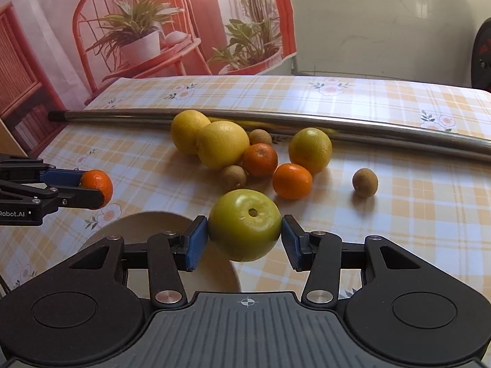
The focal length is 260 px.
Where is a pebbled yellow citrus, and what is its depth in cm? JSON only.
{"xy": [222, 142], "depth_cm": 26.9}
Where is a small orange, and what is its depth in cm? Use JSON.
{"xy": [291, 181], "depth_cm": 23.7}
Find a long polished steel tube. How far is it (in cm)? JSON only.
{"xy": [347, 130], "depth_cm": 27.4}
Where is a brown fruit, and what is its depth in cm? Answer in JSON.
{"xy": [364, 181], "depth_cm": 22.3}
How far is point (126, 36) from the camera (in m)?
0.678
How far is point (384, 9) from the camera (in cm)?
95.1
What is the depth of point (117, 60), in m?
0.702
